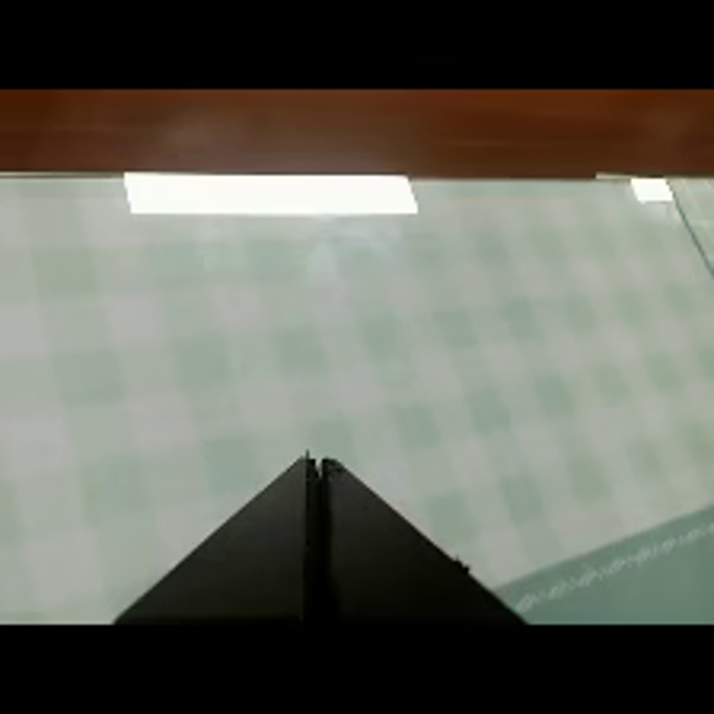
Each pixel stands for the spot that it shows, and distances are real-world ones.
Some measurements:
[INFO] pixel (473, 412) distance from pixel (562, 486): 10 cm
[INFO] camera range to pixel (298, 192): 62 cm
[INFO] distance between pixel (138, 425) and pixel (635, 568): 42 cm
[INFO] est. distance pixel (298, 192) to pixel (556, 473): 31 cm
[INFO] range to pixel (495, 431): 62 cm
